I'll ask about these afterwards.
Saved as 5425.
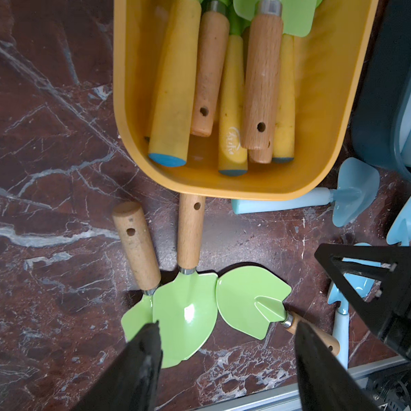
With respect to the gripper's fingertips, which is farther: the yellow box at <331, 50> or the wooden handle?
yellow box
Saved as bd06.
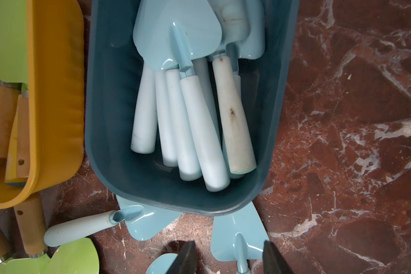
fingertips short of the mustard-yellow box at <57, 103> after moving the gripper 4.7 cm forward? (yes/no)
Yes.
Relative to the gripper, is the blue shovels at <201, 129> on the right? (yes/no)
No.
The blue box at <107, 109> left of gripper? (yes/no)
Yes.
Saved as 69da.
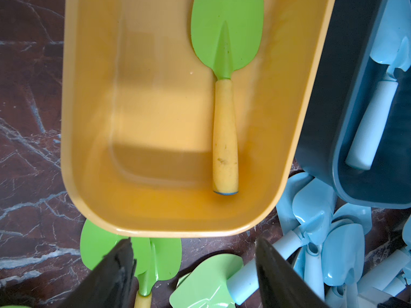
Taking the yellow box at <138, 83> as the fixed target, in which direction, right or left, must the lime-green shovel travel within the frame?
left
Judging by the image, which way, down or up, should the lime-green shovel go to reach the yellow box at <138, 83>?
down
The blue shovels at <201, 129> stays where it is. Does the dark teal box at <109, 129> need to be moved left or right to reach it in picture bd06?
right
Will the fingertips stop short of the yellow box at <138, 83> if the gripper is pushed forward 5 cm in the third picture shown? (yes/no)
Yes.
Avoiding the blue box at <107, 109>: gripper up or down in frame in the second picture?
down
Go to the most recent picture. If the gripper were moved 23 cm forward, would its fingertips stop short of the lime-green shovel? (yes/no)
No.
